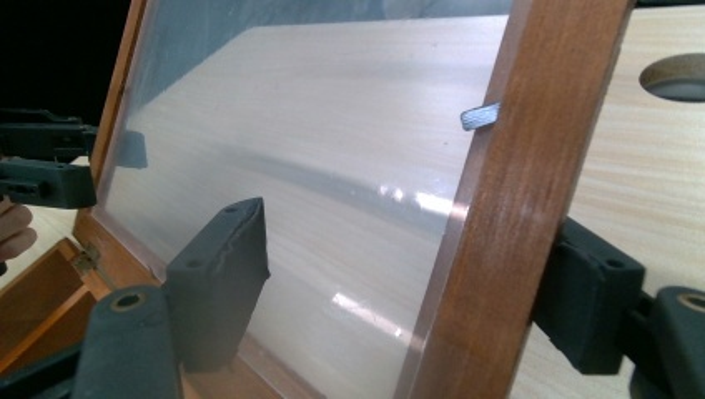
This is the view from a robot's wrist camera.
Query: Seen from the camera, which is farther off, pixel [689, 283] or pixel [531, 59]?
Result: pixel [689, 283]
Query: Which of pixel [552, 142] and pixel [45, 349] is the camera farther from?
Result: pixel [45, 349]
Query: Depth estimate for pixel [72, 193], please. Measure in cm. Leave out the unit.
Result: 18.4
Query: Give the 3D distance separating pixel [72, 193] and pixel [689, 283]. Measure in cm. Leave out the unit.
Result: 28.3
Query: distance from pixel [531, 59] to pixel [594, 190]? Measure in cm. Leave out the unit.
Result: 14.8
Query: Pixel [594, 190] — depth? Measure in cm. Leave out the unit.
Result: 18.3
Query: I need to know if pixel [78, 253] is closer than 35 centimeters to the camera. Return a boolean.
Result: True
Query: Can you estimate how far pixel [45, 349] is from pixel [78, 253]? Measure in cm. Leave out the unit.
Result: 5.5
